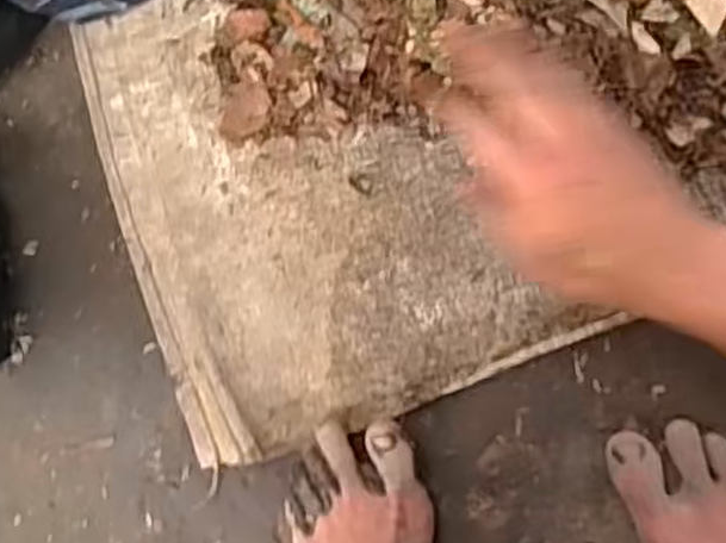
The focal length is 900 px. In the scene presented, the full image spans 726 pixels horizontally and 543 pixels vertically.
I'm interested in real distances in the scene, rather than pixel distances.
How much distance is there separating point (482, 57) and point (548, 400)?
0.227 metres

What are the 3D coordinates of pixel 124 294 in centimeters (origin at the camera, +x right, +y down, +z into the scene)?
(-16.7, 1.5, 62.5)

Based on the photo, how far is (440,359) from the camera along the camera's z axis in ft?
1.924

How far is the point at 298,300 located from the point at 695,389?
9.83 inches

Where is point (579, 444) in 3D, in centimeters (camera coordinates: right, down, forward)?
(13.3, 10.4, 58.0)

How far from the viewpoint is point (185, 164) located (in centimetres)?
60.8

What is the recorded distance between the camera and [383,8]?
1.768 feet

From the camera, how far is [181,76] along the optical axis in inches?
23.97

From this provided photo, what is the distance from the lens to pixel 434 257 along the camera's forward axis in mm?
588

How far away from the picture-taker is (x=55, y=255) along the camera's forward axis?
62.9 cm

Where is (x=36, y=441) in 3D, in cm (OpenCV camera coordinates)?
(-22.8, 11.6, 63.5)

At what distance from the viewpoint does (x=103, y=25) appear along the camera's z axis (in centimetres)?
61.7

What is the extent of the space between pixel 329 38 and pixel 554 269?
222mm

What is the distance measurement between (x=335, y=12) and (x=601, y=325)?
0.258 metres

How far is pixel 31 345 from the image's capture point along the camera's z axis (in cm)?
63.1

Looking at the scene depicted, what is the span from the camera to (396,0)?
0.530m

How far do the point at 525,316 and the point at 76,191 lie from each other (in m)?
0.321

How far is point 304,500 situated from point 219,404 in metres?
0.082
